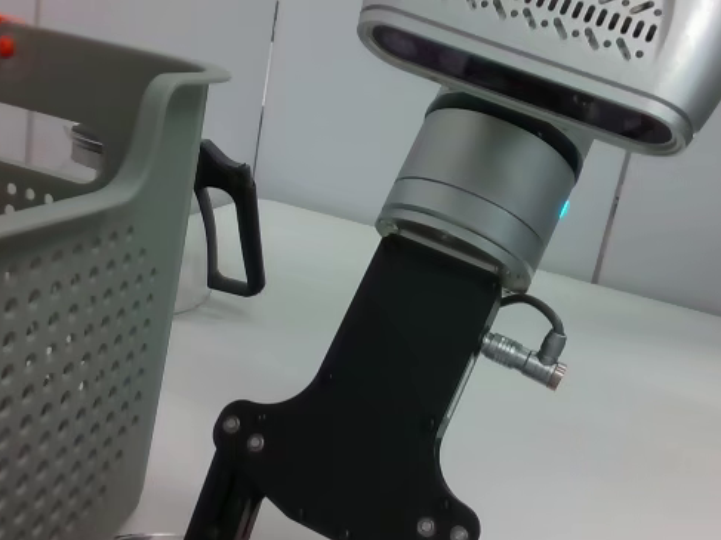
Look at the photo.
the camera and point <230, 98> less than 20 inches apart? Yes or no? no
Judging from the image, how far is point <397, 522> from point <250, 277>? 14.8 inches
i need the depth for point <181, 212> 13.6 inches
